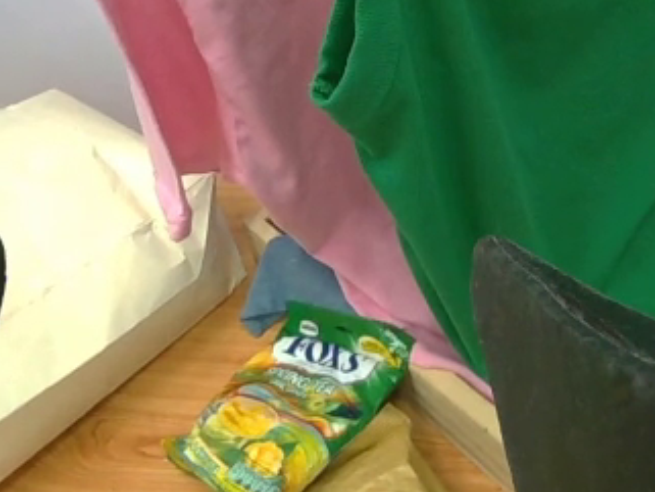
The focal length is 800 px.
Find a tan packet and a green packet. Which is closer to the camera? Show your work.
Tan packet: pixel (380, 474), depth ≈ 47.1 cm
Green packet: pixel (311, 390), depth ≈ 52.4 cm
Depths: 47.1 < 52.4
Closer to the camera: tan packet
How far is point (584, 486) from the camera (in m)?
0.099
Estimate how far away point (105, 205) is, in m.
0.611
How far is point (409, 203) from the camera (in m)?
0.391
